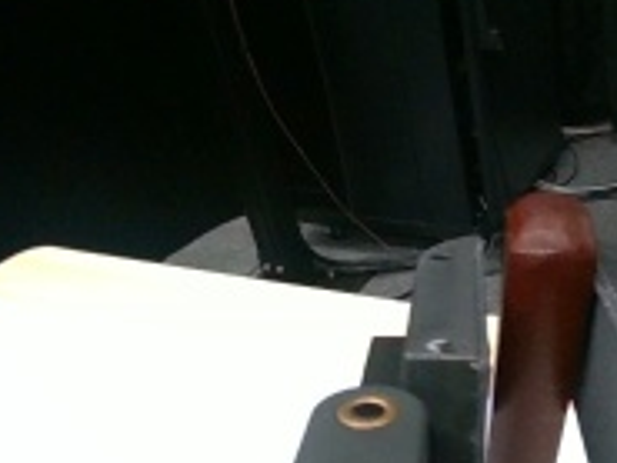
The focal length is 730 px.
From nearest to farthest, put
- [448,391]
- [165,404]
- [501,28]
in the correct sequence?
[448,391] < [165,404] < [501,28]

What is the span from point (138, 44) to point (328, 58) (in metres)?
0.36

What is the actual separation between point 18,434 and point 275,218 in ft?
4.03

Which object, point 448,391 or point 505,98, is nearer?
point 448,391

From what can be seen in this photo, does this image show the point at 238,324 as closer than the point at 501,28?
Yes

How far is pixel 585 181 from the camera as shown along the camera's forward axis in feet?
6.40

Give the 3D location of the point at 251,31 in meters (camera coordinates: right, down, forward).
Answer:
(-0.106, -0.406, 1.527)

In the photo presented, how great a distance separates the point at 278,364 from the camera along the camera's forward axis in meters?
0.42

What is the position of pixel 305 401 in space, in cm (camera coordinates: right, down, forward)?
(0.0, 8.8, 38.3)

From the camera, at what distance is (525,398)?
9.0 cm

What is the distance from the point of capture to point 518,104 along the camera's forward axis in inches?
65.75

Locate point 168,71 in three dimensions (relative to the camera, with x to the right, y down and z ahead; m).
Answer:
(-0.264, -0.314, 1.511)

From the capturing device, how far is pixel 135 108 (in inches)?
57.56

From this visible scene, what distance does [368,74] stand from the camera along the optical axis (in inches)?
59.17

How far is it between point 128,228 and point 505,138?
0.83 meters

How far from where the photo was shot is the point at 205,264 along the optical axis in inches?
65.71

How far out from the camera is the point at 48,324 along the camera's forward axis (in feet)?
1.72

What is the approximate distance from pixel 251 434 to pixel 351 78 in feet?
4.03

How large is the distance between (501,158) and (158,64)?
0.75 meters

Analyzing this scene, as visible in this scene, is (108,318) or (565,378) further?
(108,318)

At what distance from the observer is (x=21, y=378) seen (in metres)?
0.48

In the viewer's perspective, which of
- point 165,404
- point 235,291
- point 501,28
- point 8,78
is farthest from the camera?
point 501,28

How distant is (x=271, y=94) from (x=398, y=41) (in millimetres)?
305
